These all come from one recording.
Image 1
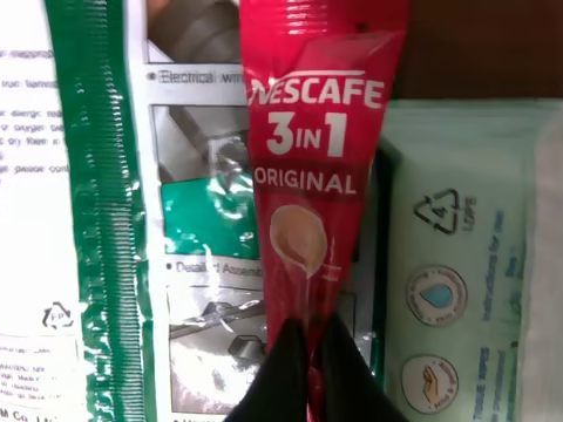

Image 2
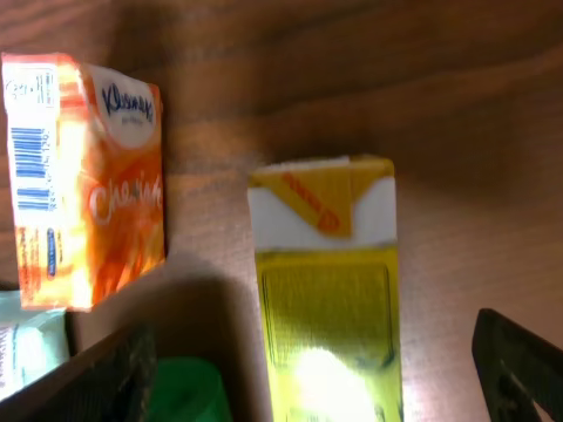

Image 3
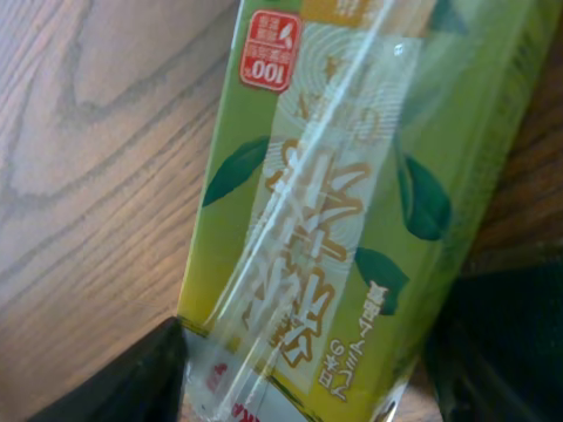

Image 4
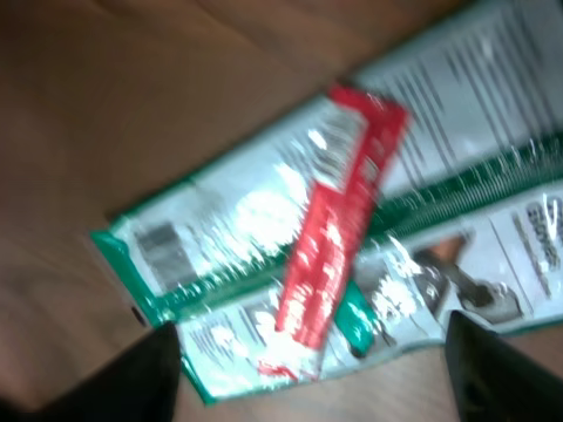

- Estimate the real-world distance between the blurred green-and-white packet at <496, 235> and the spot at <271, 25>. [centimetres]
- ~13.1 cm
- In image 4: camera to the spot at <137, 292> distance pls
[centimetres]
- ~24.8 cm
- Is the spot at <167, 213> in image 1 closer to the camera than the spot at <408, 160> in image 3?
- No
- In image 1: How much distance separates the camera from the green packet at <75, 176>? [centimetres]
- ~9.9 cm
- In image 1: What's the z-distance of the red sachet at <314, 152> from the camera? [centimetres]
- ~7.6 cm
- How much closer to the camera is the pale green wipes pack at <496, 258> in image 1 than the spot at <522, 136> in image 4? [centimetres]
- 6.4 cm
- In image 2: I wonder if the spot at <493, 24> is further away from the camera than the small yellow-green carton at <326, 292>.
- Yes
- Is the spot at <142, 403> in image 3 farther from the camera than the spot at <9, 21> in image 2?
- No
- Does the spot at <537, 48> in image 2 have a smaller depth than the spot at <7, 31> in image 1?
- No
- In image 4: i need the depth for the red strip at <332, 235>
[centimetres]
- ~17.8 cm
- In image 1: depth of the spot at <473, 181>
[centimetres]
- ~7.5 cm
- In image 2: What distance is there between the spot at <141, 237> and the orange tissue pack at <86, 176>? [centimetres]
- ~3.5 cm
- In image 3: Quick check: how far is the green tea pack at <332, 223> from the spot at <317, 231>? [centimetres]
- ~0.4 cm
